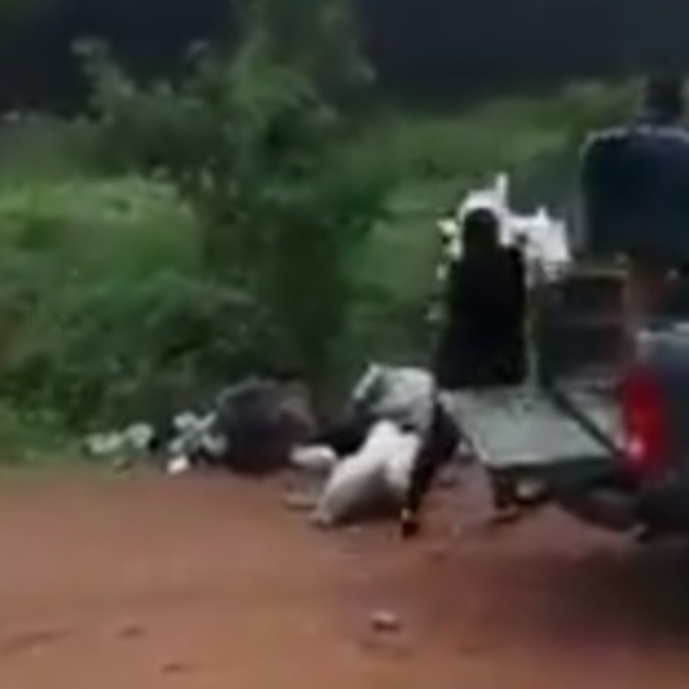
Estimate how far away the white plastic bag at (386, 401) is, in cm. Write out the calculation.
Edge pixels: (351, 392), (432, 403)
Physical size: about 35.6 cm
Size in pixels = sqrt((432 - 351)^2 + (403 - 392)^2) = 82 px
Focal length: about 3080 px
Distance from the camera = focal length * physical size / size in pixels = 3080 * 35.6 / 82 = 1337.2 cm
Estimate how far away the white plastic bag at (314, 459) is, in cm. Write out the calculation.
Edge pixels: (288, 456), (339, 459)
Physical size: about 21.7 cm
Size in pixels = sqrt((339 - 288)^2 + (459 - 456)^2) = 51 px
Distance from the camera = focal length * physical size / size in pixels = 3080 * 21.7 / 51 = 1310.5 cm
